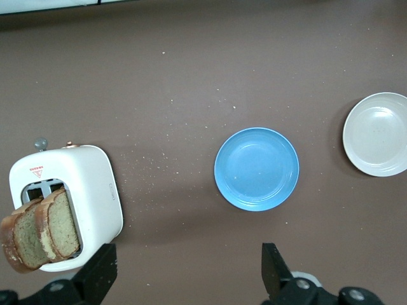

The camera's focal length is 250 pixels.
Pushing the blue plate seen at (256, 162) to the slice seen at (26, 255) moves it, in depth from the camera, closer
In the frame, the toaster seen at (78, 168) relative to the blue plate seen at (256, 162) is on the left.
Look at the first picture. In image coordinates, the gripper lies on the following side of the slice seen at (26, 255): right.
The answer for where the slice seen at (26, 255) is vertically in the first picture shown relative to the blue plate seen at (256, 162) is down.
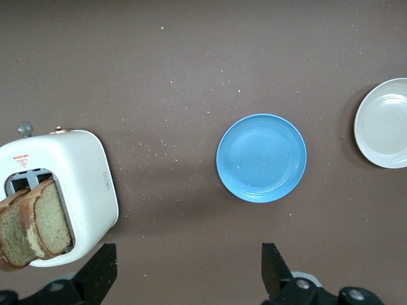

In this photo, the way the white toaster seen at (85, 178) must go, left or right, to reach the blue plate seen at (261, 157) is right.
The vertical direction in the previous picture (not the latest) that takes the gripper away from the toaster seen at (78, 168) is down.
